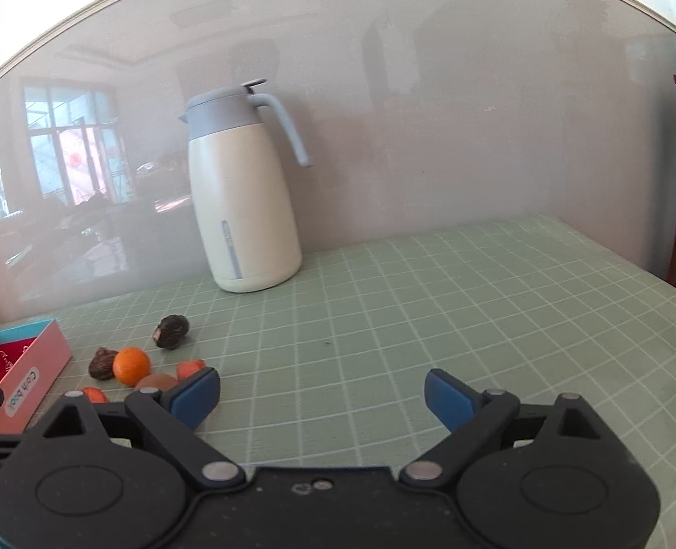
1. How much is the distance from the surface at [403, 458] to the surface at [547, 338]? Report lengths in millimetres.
164 millimetres
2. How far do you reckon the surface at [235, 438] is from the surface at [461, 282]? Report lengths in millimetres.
276 millimetres
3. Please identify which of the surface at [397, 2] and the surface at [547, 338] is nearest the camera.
the surface at [547, 338]
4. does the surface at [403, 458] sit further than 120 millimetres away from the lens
yes
